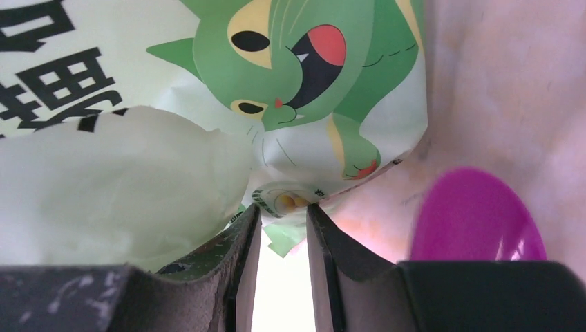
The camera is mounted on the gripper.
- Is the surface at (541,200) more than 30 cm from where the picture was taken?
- no
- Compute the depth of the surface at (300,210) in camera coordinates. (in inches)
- 5.8 in
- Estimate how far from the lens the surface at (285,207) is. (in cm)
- 14.2 cm
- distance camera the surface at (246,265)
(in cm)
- 10.2 cm
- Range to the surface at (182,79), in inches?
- 4.4 in
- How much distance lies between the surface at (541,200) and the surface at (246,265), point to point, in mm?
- 114 mm
